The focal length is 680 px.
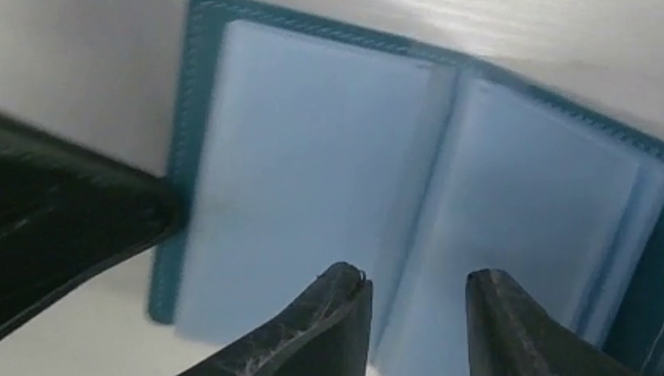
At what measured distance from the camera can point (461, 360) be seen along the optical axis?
6.98 inches

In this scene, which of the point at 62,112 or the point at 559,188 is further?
the point at 62,112

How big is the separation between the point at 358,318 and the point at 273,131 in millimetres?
68

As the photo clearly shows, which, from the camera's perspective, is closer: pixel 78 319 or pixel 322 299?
pixel 322 299

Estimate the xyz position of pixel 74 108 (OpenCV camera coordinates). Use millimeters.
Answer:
(-84, -26, 240)

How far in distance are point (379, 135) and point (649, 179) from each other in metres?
0.068

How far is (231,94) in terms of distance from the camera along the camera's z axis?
179 millimetres

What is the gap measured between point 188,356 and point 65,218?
0.090 metres

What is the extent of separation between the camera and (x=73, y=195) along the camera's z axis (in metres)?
0.179

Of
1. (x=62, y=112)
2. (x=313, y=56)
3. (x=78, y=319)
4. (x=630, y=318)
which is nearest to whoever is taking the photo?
(x=630, y=318)

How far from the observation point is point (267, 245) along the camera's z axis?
0.192 m

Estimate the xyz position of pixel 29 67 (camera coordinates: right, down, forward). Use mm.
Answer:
(-99, -40, 242)

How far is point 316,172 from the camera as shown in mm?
183

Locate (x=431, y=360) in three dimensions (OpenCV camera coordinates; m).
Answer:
(0.028, 0.048, 0.185)

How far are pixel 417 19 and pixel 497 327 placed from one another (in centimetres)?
10.9

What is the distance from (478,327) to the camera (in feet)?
0.414

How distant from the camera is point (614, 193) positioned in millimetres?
143

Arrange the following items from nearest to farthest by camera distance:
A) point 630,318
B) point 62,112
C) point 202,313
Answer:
1. point 630,318
2. point 202,313
3. point 62,112

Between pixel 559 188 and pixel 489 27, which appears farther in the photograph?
pixel 489 27

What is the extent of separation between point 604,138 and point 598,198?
0.014 metres

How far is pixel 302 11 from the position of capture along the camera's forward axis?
195 millimetres

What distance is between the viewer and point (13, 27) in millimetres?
240

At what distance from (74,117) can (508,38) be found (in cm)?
14.7
